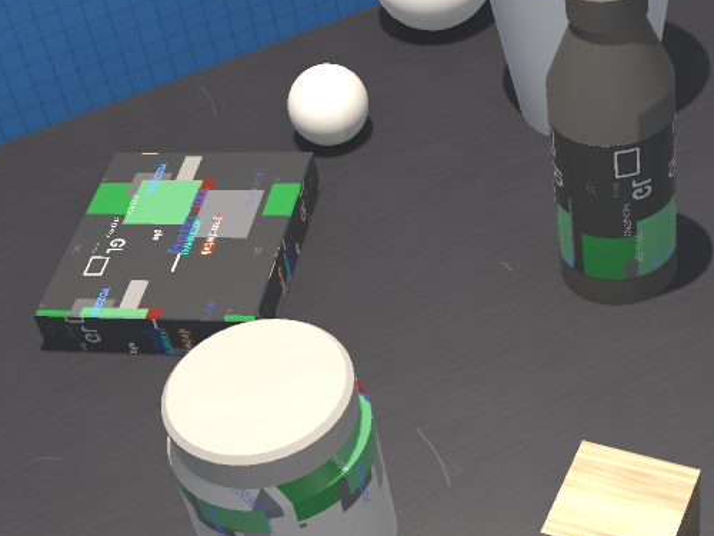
Operator: What's the camera's distance to the bottle at [613, 139]? Reply in plain English.
Robot: About 52.8 cm from the camera.
Operator: If I'm looking through this camera, how far away is the jar at [287, 490]? Reply in plain English.
Robot: About 41.3 cm from the camera.
Operator: How far off is pixel [366, 140] from whoever took this picture? Reply in plain English.
Robot: Approximately 69.8 cm.
Operator: From this vantage point, how far off is pixel [289, 206]? Reply in plain English.
Robot: Around 63.3 cm.
Operator: Tell me if pixel [657, 263] is beyond 30 cm from the camera.
Robot: Yes
Operator: Depth of the ball at [327, 105] from the viewer? Reply in plain English.
Robot: The ball at [327, 105] sits about 67.2 cm away.
Operator: Which of these two is further from the camera: pixel [310, 229], pixel [407, 489]? Reply in plain English.
Robot: I think pixel [310, 229].
